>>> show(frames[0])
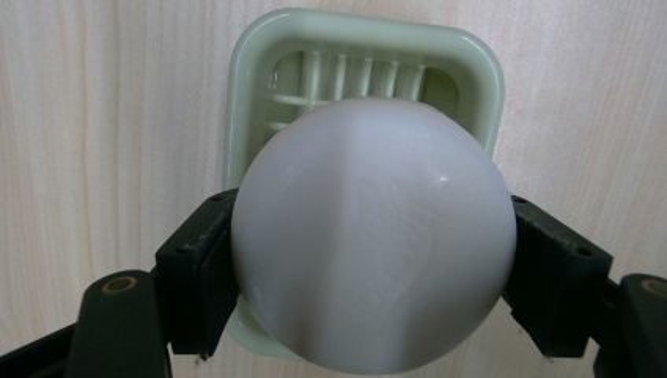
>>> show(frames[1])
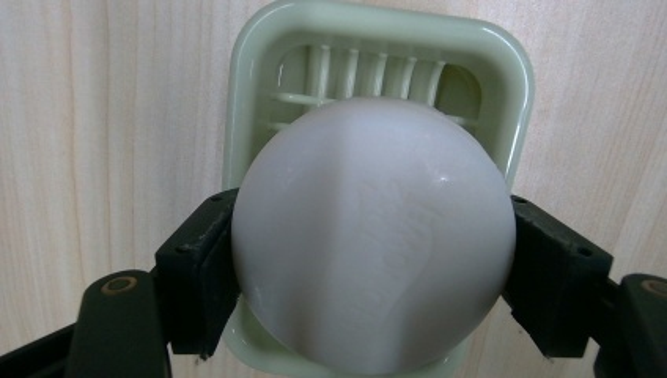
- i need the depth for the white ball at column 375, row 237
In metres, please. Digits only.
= 0.069
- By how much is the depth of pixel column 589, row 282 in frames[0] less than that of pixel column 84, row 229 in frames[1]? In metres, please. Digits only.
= 0.080
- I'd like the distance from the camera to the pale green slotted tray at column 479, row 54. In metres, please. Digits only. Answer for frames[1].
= 0.090
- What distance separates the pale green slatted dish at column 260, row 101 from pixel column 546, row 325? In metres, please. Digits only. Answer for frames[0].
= 0.101
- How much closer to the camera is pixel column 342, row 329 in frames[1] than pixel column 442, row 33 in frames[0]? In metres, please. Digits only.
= 0.025
